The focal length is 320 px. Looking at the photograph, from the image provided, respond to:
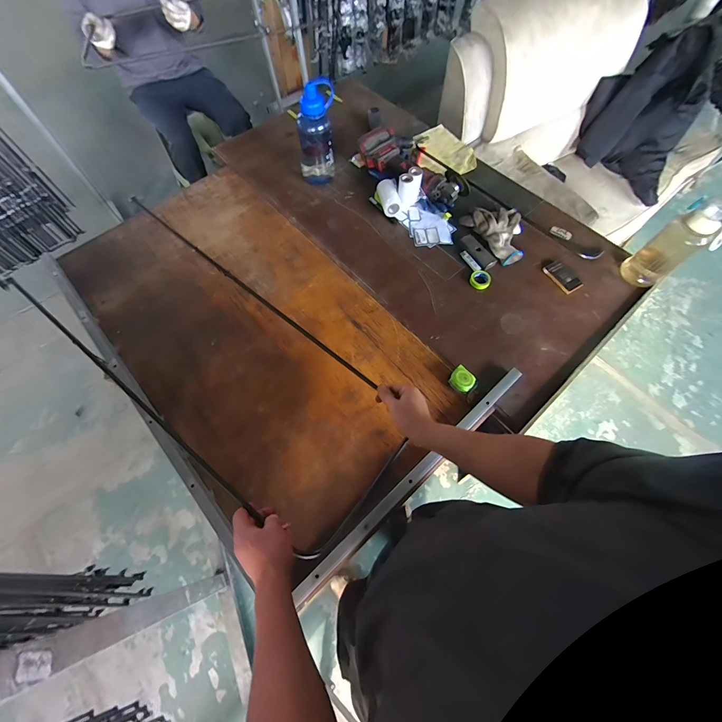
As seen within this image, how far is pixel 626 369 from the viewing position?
1.557 m

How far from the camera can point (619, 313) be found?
0.873 m

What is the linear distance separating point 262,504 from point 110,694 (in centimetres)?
120.8

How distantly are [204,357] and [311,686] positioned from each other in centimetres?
70.9

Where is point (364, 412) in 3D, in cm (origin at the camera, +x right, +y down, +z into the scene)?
(0.8, 12.6, 77.0)

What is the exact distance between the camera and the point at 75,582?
87.2 centimetres

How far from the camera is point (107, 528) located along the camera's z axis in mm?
1337

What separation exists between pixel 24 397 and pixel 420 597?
1.973 metres

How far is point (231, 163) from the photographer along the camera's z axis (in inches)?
44.98

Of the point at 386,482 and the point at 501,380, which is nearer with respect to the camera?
the point at 386,482

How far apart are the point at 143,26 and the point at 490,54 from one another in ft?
5.306

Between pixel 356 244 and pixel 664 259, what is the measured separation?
33.01 inches

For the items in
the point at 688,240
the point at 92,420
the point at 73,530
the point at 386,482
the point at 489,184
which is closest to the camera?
the point at 386,482

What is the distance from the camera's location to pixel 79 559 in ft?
4.250

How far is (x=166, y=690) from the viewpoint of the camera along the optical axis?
114.1cm

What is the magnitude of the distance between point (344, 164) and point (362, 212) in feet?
0.780

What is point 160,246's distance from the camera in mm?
1008

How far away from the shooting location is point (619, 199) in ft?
4.892

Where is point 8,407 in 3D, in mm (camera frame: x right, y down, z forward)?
(-1610, 211, 1448)

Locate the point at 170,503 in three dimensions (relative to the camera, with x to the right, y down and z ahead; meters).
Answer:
(-0.817, 0.613, 1.360)

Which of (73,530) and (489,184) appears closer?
(489,184)

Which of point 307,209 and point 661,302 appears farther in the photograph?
point 661,302

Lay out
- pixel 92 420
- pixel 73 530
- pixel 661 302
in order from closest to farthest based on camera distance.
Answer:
1. pixel 73 530
2. pixel 92 420
3. pixel 661 302
